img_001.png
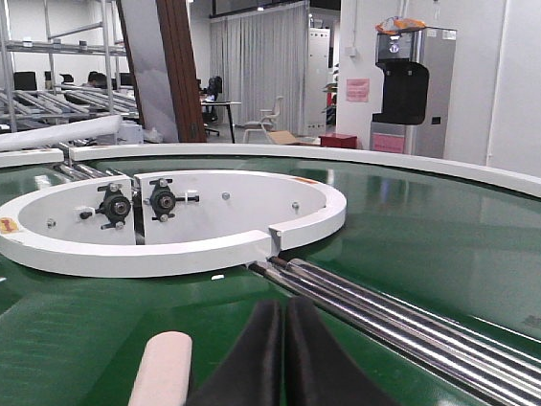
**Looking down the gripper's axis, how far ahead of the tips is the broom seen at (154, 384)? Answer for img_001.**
16.6 centimetres

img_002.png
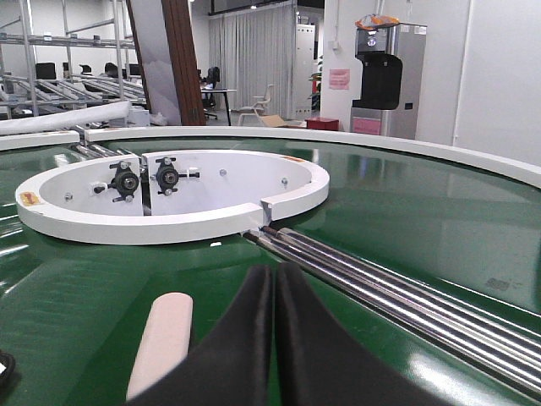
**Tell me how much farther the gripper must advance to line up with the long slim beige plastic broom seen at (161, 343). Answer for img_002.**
16.0 centimetres

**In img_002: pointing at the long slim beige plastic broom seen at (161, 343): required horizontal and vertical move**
Left by 8.3 centimetres, down by 15.8 centimetres

